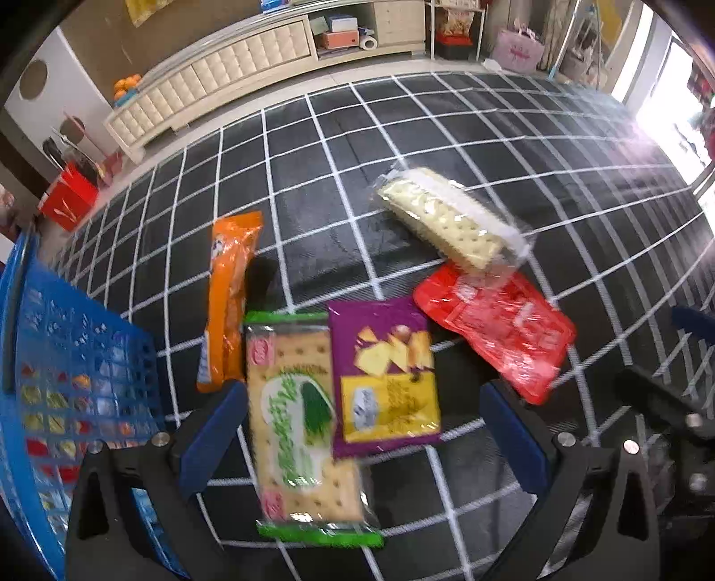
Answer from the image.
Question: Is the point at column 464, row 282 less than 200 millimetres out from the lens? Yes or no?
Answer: Yes

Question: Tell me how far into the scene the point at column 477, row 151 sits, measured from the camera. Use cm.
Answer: Roughly 17.9 centimetres from the viewpoint.

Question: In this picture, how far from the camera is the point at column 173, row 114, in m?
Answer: 0.864 metres.

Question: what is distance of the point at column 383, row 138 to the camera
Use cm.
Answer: It's about 19.2 centimetres away.

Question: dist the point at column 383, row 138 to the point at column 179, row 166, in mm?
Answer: My estimate is 215 millimetres.

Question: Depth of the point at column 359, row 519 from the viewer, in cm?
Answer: Depth: 10.3 centimetres.

